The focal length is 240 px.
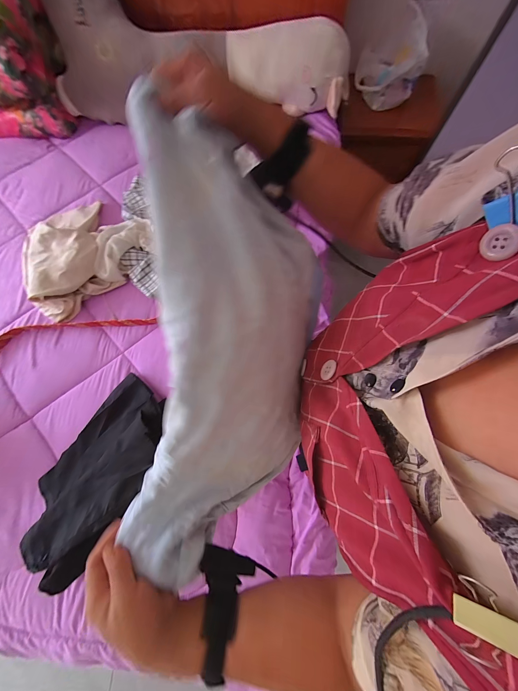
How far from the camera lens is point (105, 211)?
0.914m

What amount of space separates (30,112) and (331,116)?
122.6 cm

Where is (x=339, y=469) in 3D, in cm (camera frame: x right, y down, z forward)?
(7.4, 11.3, 22.0)

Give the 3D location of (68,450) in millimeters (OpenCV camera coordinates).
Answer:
(-505, 279, 641)

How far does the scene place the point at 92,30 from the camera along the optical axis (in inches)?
34.47

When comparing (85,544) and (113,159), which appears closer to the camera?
(85,544)

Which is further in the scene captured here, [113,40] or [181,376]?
[113,40]

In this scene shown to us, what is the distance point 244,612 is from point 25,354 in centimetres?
88.8

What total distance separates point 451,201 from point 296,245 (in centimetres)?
17.0

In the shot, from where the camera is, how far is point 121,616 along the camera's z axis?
0.227m

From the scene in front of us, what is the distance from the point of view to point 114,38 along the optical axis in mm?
893

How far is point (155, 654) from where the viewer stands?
0.735 ft

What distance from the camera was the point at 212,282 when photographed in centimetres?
23.3

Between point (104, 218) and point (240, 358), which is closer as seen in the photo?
point (240, 358)

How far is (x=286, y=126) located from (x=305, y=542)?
799mm

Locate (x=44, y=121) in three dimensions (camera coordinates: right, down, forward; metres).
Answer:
(-0.871, -0.910, 0.979)

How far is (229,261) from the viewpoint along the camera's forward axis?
0.244m

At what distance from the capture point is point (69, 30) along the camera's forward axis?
90.5cm

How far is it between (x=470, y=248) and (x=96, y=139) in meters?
1.466

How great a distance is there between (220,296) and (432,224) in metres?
0.217

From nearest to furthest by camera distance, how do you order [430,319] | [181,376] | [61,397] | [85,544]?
1. [430,319]
2. [181,376]
3. [85,544]
4. [61,397]

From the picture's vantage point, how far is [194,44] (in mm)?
922

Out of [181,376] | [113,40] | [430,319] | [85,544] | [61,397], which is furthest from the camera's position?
[113,40]
